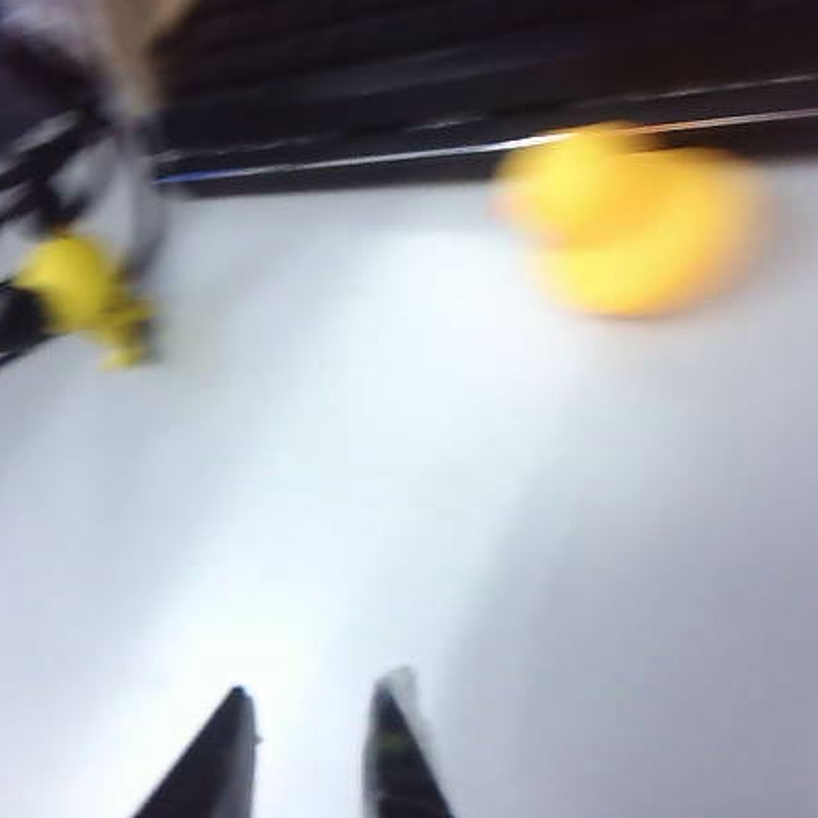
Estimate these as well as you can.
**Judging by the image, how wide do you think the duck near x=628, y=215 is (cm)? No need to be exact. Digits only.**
7

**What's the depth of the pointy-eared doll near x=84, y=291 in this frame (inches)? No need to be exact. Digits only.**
11

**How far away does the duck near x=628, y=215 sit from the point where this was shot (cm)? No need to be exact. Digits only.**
20

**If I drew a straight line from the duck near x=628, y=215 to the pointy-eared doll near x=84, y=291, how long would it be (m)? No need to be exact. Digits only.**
0.18

